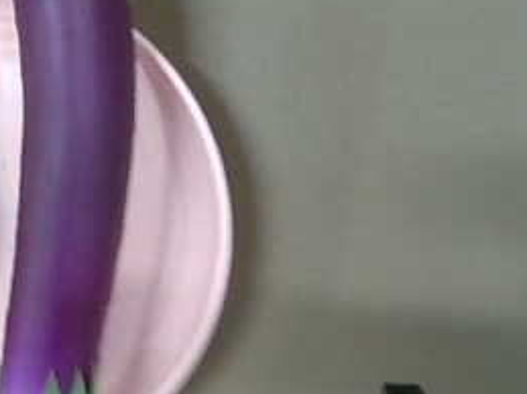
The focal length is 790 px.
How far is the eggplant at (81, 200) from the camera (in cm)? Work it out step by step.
True span ≈ 3.7 cm
Edges: (19, 199), (125, 202)
Span in the image = √((125 − 19)² + (202 − 199)²) = 106 px
Distance = focal length × true span / span in the image = 790 × 3.7 / 106 = 27.6 cm
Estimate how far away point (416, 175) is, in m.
0.31
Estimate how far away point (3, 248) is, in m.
0.34
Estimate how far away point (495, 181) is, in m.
0.30
